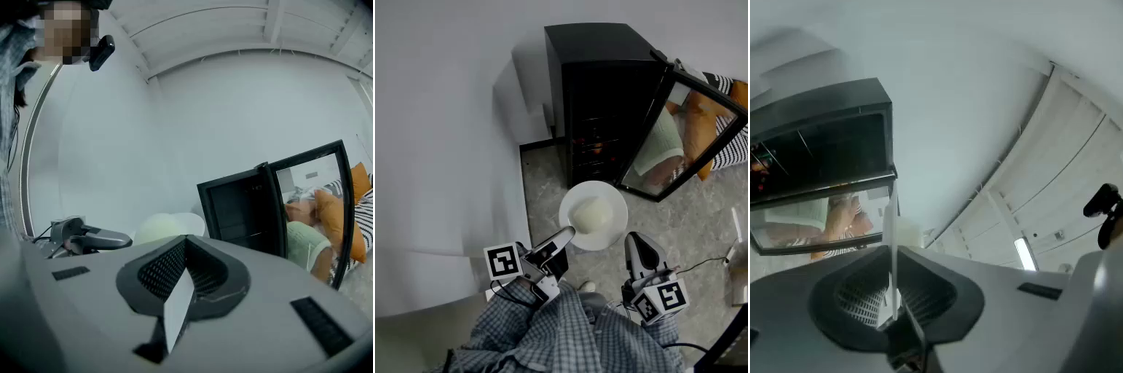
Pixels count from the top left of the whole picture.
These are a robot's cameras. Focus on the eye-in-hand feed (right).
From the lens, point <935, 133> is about 1.244 m away.
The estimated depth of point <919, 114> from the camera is 0.997 m.
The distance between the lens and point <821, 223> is 0.603 m.
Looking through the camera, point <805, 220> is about 0.532 m away.
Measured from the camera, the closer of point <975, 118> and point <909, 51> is point <909, 51>.
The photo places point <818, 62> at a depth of 0.379 m.
